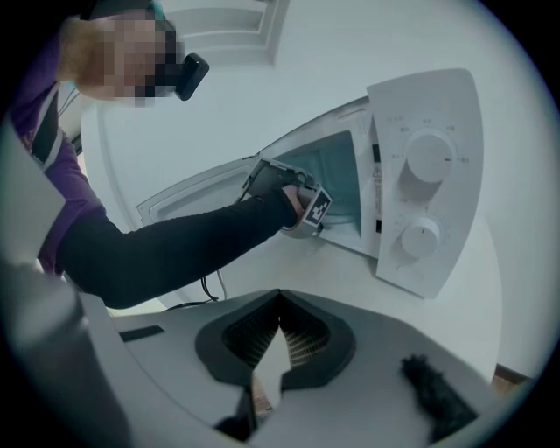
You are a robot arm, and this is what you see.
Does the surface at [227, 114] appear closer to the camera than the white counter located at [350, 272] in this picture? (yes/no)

No.

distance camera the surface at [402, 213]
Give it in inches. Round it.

4 in.

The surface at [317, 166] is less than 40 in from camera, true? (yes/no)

Yes.

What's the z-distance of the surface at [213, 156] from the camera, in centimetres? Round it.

50 cm.

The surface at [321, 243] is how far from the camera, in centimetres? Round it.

30 cm.

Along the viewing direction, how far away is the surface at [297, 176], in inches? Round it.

9 in.

